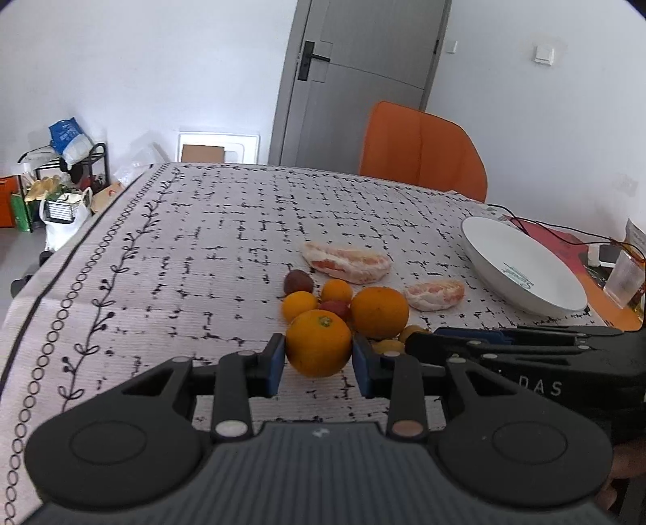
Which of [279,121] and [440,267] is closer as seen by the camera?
[440,267]

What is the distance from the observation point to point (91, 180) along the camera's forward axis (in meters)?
1.245

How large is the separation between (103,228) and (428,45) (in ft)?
6.167

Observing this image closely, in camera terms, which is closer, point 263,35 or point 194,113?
point 263,35

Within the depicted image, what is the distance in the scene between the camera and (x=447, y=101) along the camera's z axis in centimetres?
136.3

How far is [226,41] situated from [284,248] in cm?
152.2

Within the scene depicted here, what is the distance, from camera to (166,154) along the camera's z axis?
144.7 centimetres

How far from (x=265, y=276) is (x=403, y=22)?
1.792 metres

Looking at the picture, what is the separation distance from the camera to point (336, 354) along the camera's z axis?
5.48 inches

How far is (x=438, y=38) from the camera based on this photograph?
1.290 m

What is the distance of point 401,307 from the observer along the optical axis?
204mm

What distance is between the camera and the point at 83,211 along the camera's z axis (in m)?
1.095

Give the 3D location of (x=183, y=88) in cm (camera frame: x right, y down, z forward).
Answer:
(-73.0, -96.0, 125.8)

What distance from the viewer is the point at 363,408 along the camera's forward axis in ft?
0.542

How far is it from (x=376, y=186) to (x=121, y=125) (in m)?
1.587

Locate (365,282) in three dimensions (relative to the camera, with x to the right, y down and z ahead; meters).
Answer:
(0.040, 0.012, 0.266)

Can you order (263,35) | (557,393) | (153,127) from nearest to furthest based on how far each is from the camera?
1. (557,393)
2. (263,35)
3. (153,127)
